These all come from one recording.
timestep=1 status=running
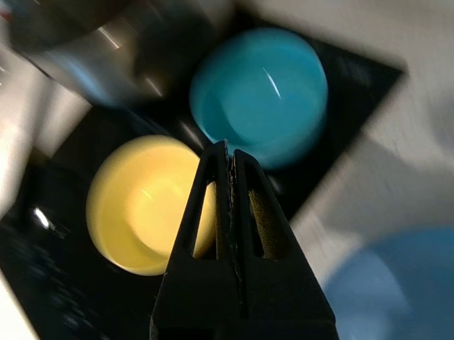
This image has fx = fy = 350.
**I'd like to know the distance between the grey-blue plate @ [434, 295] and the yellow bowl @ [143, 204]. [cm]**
24.9

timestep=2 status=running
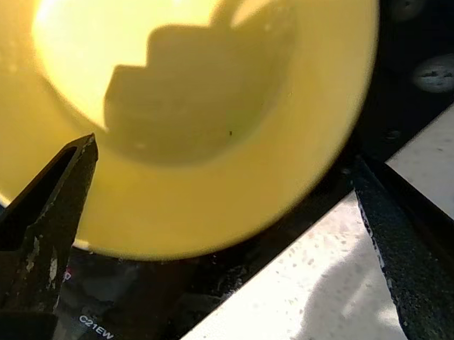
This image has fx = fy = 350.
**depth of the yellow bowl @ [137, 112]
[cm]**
15.1

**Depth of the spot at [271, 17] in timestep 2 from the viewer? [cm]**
12.2

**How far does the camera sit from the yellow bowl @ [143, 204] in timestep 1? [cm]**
34.3

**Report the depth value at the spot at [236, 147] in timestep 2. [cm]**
15.1

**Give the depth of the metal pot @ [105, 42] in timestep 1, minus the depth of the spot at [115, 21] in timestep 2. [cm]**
16.4

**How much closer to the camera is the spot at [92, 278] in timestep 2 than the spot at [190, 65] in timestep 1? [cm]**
18.9

